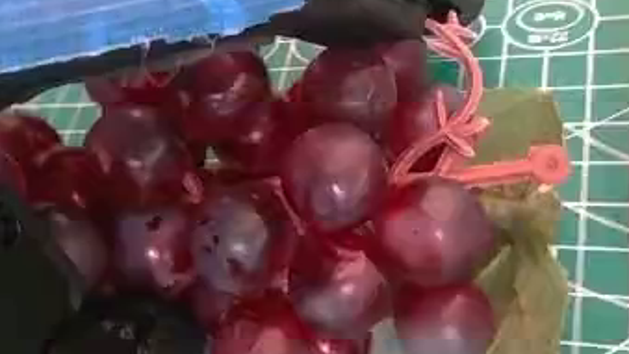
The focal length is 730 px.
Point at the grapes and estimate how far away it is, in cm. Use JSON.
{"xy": [314, 219], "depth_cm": 11.1}
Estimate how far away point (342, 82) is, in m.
0.120
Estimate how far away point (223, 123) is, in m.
0.123
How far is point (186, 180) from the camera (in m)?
0.119
